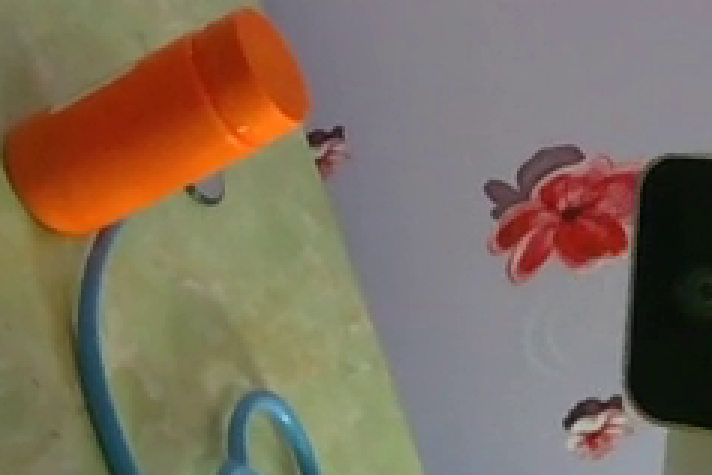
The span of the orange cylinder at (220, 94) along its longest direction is 0.117 m.
